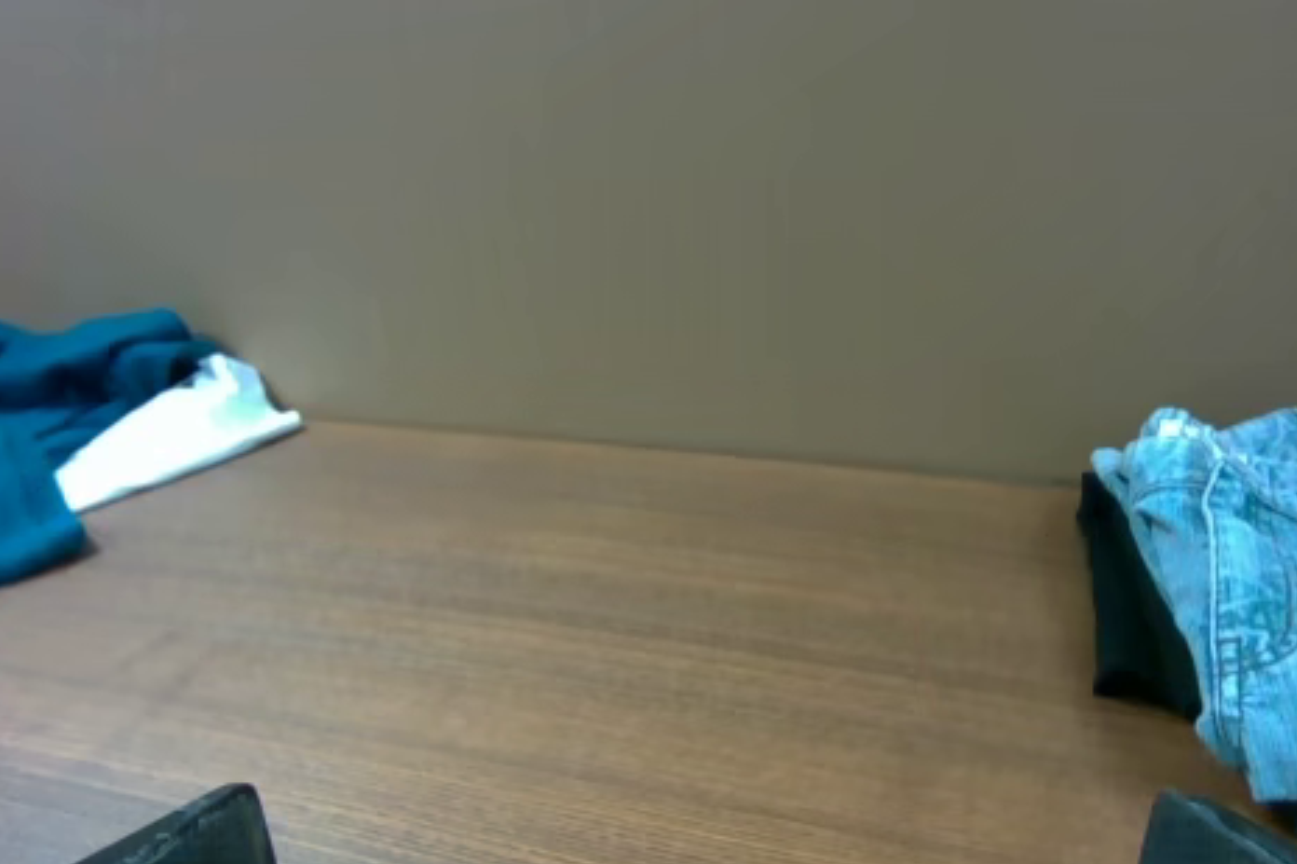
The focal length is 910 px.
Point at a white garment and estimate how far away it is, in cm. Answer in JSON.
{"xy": [211, 418], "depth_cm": 66.9}
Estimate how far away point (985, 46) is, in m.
0.487
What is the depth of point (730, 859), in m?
0.326
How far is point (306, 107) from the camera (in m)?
0.605
